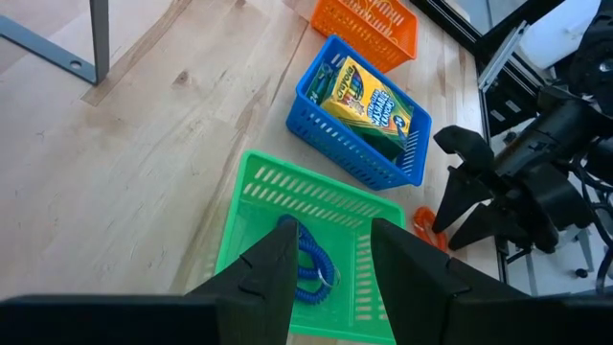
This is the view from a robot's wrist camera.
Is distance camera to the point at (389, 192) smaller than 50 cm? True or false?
true
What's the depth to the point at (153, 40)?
27.4 cm
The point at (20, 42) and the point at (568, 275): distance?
69.9 cm
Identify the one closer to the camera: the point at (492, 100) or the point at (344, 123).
the point at (344, 123)
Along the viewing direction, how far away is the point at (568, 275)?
47.2 cm
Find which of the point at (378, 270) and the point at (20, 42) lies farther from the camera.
the point at (20, 42)
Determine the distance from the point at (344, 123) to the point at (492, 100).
62.5 cm
